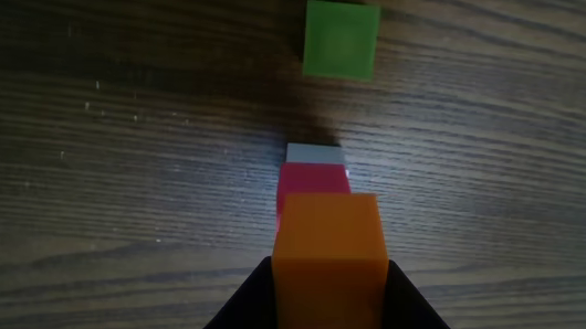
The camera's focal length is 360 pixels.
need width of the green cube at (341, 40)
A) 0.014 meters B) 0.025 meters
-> B) 0.025 meters
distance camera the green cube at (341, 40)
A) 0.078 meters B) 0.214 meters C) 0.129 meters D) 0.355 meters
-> C) 0.129 meters
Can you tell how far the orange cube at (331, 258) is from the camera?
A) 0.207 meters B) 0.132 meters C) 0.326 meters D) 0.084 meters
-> D) 0.084 meters
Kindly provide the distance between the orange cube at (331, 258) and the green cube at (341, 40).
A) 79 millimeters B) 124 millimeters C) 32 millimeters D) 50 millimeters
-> A) 79 millimeters
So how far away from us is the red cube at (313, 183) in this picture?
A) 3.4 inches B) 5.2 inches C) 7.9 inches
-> B) 5.2 inches
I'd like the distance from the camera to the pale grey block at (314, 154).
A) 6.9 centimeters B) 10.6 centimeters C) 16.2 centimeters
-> C) 16.2 centimeters
